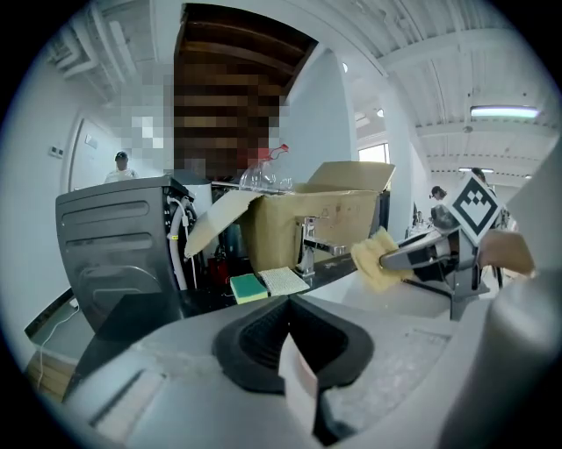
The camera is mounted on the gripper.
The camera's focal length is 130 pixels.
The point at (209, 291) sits 27.1 centimetres from the camera.
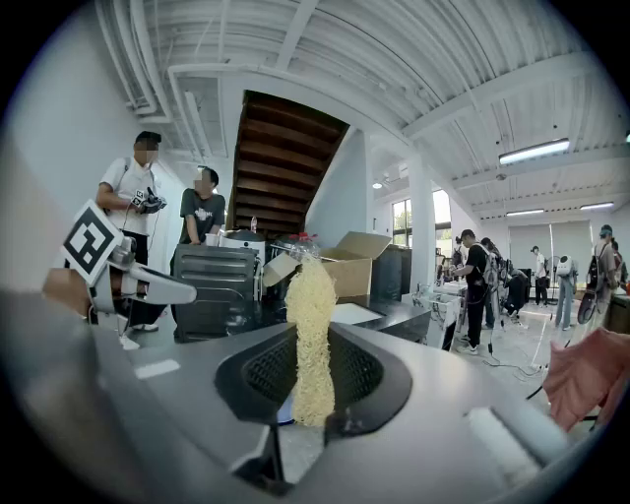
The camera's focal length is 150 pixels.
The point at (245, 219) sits 248.8 centimetres from the camera.
